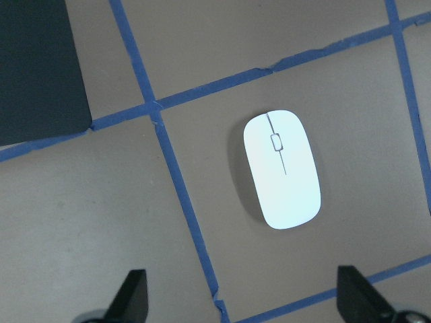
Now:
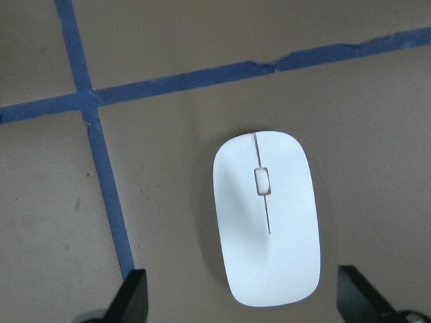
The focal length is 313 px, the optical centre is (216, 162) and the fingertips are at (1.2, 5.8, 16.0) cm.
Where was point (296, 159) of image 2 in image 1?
[296, 125]
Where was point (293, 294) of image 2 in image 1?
[306, 215]
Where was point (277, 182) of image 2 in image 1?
[286, 140]
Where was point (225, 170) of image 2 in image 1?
[252, 138]
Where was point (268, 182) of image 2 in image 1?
[280, 142]
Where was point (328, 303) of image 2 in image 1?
[328, 219]
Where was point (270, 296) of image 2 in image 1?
[291, 217]
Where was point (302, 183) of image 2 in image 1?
[301, 139]
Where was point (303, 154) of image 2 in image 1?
[299, 121]
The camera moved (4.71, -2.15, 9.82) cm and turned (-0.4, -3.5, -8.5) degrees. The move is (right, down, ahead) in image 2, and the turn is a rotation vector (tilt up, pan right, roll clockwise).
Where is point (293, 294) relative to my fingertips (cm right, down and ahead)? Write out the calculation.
In image 1: (306, 215)
Lens distortion: small
Corrected for the turn = (306, 215) rotated by (0.4, 3.5, 8.5) degrees = (318, 228)
Disparity in y = 228 - 294 = -66 px
Pixels from centre = 228 - 162 = 66 px
Depth = (focal length * move down - pixels from centre * move ahead) / disparity = (313 * (-2.15) - 66 * 9.82) / (-66) = (-672.95 - 648.12) / (-66) = -1321.07 / (-66) = 20.0 cm
Right of the camera = (x - centre x) * depth / focal length = (293 - 216) * 20.0 / 313 = 4.9 cm
Down from the camera = (y - centre y) * depth / focal length = (294 - 162) * 20.0 / 313 = 8.4 cm
From the fingertips = (right, down, depth) - fingertips = (4.9, 8.4, 20.0) - (1.2, 5.8, 16.0) = (3.7, 2.6, 4.0) cm
Is that point where the fingertips would close? no
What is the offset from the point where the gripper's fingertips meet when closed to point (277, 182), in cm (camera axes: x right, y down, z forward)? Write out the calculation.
In image 1: (286, 140)
Lens distortion: small
Corrected for the turn = (286, 140) rotated by (0.4, 3.5, 8.5) degrees = (309, 150)
Disparity in x = 309 - 277 = 32 px
Pixels from centre = 309 - 216 = 93 px
Depth = (focal length * move right - pixels from centre * move ahead) / disparity = (313 * 4.71 - 93 * 9.82) / 32 = (1474.23 - 913.26) / 32 = 560.97 / 32 = 17.5 cm
Right of the camera = (x - centre x) * depth / focal length = (277 - 216) * 17.5 / 313 = 3.4 cm
Down from the camera = (y - centre y) * depth / focal length = (182 - 162) * 17.5 / 313 = 1.1 cm
From the fingertips = (right, down, depth) - fingertips = (3.4, 1.1, 17.5) - (1.2, 5.8, 16.0) = (2.2, -4.7, 1.5) cm
Is that point where the fingertips would close? no
